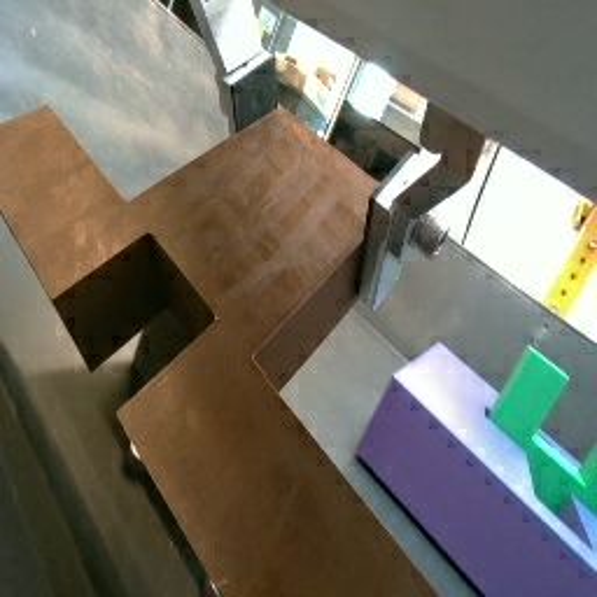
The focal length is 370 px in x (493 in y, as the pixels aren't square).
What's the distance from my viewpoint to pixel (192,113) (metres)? That's 0.418 m.
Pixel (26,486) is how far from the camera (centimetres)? 12.1 cm, roughly.
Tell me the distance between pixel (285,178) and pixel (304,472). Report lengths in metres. Looks like 0.076 m.
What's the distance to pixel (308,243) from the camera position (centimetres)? Pixel (308,243) sits about 11.5 cm away.
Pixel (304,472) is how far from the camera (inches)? 3.3 in from the camera.
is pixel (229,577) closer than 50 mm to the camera No.
